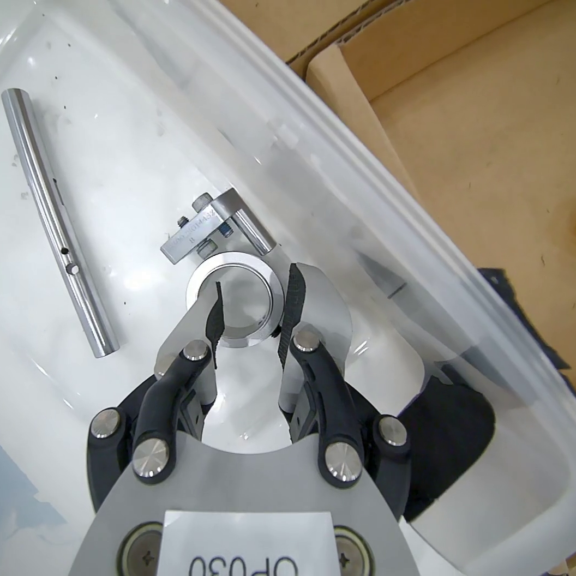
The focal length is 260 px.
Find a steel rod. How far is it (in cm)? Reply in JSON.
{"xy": [57, 217], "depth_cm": 14.3}
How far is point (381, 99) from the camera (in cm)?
11.8
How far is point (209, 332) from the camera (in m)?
0.10
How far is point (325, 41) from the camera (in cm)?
6.3
